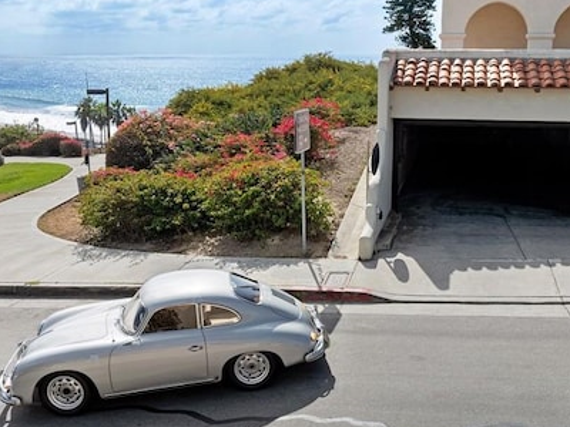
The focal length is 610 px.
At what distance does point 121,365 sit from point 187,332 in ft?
2.48

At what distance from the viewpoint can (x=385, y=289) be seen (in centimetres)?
1003

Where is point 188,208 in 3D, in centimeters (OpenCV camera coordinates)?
(-206, -11, 1337)

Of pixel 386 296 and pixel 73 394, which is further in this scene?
pixel 386 296

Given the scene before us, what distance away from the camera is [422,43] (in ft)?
126

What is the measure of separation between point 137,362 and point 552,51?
11522mm

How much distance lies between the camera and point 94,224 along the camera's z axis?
535 inches

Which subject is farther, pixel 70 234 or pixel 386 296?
pixel 70 234

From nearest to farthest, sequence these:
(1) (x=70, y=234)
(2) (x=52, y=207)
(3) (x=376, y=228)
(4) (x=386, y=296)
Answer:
(4) (x=386, y=296) < (3) (x=376, y=228) < (1) (x=70, y=234) < (2) (x=52, y=207)

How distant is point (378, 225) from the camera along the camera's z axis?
12.4 meters

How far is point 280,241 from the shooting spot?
12461 mm

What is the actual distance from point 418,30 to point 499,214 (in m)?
26.6

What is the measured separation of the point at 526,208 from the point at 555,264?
4972mm

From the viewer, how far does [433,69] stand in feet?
44.9

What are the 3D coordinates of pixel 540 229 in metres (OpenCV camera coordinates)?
(5.60, 0.36, 13.01)

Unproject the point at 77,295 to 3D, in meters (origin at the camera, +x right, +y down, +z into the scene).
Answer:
(-3.56, 1.41, 10.84)

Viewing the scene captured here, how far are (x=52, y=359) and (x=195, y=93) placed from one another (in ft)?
76.6

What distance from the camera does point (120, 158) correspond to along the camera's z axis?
1909 centimetres

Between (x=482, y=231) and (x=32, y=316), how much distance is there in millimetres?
8874

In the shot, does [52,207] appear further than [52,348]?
Yes

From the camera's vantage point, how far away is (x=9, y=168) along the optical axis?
88.8 feet

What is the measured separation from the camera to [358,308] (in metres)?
9.58

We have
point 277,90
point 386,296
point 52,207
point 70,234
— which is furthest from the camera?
point 277,90
